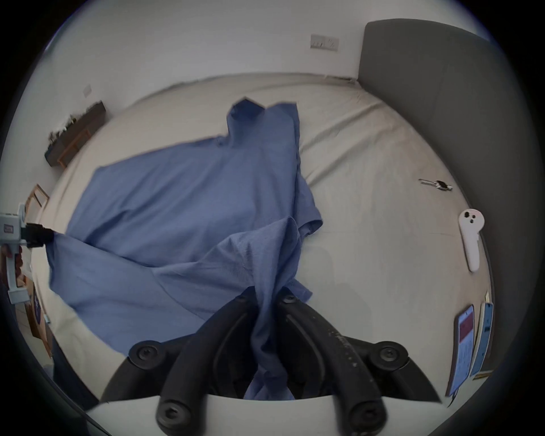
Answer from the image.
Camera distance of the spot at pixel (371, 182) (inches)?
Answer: 8.9 in
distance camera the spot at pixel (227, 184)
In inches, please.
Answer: 8.4 in
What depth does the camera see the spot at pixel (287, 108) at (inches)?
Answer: 12.2 in
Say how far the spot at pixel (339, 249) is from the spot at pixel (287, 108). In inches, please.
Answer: 12.6 in
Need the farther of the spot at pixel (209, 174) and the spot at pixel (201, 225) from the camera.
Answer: the spot at pixel (209, 174)
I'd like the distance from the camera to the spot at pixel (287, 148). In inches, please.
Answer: 9.6 in
